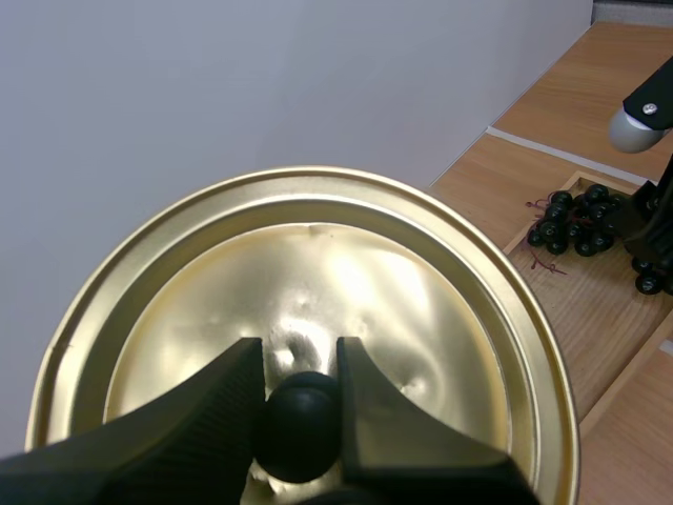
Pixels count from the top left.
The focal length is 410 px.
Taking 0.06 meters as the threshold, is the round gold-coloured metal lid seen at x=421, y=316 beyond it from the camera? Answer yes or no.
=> Yes.
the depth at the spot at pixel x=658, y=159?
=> 46.5 centimeters.
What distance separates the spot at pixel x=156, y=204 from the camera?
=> 32.9 centimeters.
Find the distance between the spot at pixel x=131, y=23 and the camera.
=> 25.9 centimeters.
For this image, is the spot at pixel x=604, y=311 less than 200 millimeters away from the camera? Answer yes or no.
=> No.
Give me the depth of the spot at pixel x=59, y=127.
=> 26.1 centimeters.
